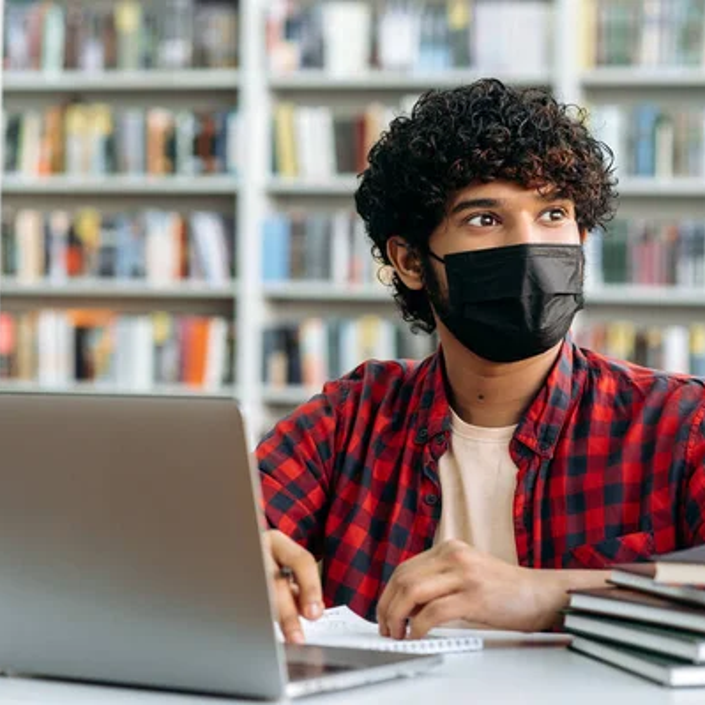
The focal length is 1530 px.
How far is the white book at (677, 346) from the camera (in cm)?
489.5
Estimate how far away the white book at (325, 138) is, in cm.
505.1
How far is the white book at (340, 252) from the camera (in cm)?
505.1
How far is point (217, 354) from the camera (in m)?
5.148
